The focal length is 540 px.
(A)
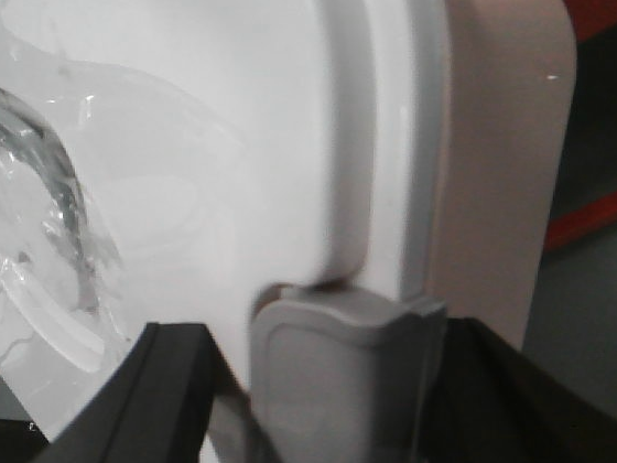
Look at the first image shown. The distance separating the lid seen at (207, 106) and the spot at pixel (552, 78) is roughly 65 millimeters.
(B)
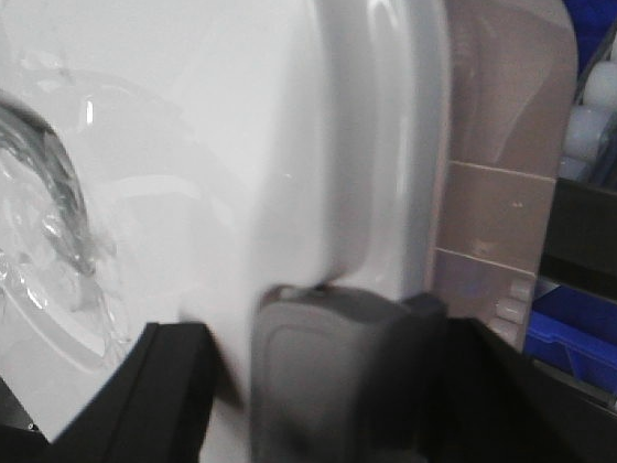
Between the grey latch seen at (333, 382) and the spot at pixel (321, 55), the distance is 48 millimeters.
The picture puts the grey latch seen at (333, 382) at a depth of 84 millimeters.
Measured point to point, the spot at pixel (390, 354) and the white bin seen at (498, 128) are 51 millimeters apart.
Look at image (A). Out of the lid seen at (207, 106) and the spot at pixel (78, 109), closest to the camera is the lid seen at (207, 106).
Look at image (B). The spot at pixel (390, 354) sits 84 millimeters from the camera.
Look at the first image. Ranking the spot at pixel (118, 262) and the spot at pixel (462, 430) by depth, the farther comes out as the spot at pixel (118, 262).
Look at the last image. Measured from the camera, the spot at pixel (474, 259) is 112 millimeters away.
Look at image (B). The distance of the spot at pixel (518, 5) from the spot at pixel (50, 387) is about 180 millimeters.
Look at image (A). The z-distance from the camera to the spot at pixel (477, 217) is 97 millimeters.
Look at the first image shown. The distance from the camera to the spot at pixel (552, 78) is 104 millimeters.
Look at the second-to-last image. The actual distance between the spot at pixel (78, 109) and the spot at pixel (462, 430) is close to 101 millimeters.
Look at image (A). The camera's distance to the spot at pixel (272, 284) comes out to 96 millimeters.
